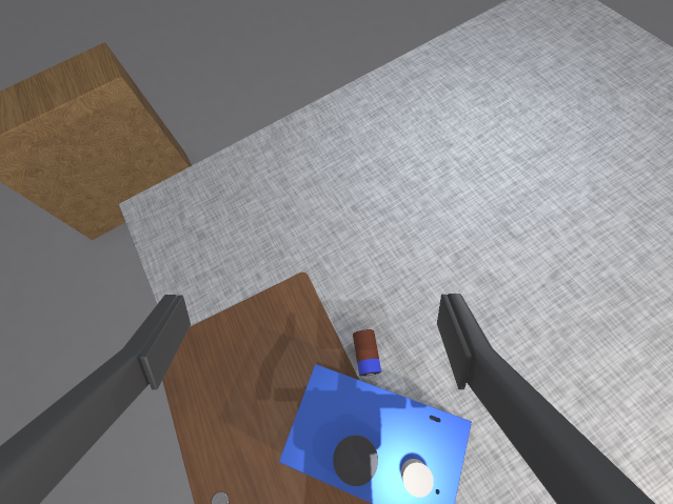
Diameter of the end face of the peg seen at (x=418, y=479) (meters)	0.032 meters
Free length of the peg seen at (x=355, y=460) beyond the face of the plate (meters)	0.018 meters
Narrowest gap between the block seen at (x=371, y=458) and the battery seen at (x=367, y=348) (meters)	0.010 meters
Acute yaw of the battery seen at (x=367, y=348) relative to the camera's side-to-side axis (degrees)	82 deg
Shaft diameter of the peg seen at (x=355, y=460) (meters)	0.053 meters
